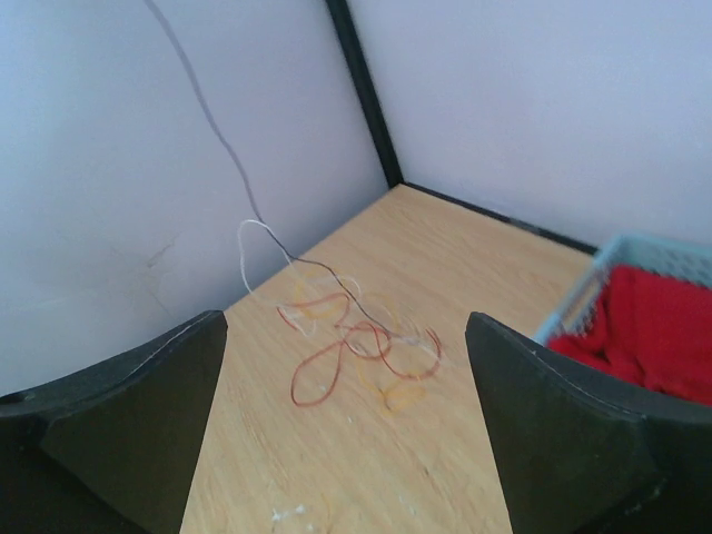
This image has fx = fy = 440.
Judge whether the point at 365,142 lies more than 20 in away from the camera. Yep
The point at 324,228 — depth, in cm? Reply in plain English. From the lens, the point at 324,228 is about 90.6 cm away.
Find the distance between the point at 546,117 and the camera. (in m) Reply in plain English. Relative to the camera, the point at 546,117 sits at a depth of 0.556 m.
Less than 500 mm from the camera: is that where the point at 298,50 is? Nope
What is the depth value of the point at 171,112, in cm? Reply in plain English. The distance from the camera to the point at 171,112 is 65.9 cm.
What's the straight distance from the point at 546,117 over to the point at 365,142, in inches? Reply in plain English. Taking depth into account, the point at 546,117 and the point at 365,142 are 15.8 in apart.
